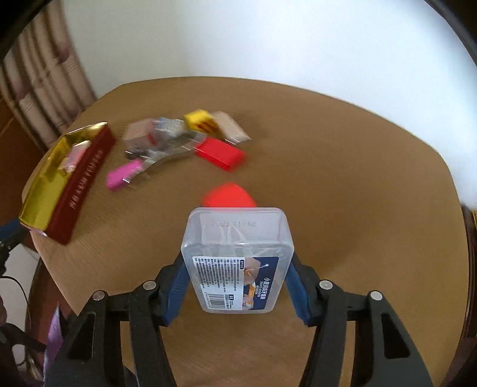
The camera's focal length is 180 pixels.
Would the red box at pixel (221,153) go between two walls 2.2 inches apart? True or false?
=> True
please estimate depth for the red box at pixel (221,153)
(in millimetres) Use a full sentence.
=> The estimated depth of the red box at pixel (221,153) from the camera is 246 millimetres.
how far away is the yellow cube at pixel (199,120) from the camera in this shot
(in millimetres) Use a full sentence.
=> The yellow cube at pixel (199,120) is at a depth of 267 millimetres.
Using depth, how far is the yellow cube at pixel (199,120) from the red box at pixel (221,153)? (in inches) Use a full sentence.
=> Taking depth into account, the yellow cube at pixel (199,120) and the red box at pixel (221,153) are 3.0 inches apart.
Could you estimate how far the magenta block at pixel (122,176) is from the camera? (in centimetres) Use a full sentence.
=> The range from the camera to the magenta block at pixel (122,176) is 23.4 centimetres.
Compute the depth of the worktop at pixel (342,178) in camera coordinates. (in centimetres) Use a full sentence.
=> In camera coordinates, the worktop at pixel (342,178) has a depth of 24.1 centimetres.
